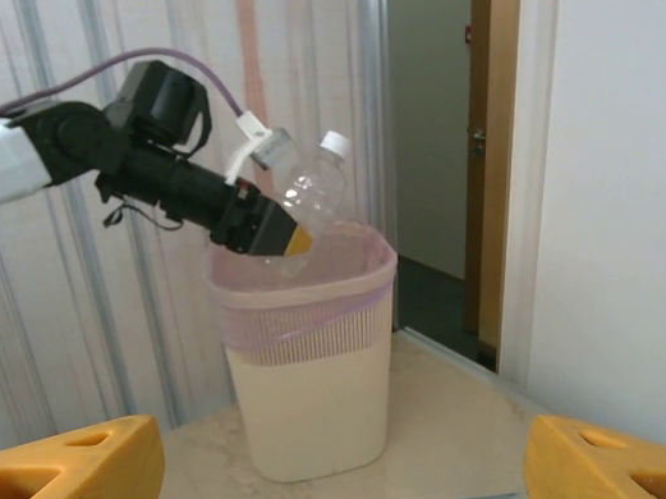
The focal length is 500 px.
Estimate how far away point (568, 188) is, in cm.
77.3
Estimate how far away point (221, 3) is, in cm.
75.7
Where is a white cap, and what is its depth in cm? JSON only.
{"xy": [335, 142], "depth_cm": 54.7}
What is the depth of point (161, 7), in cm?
71.1
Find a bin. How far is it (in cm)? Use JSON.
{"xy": [307, 337], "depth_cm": 59.0}
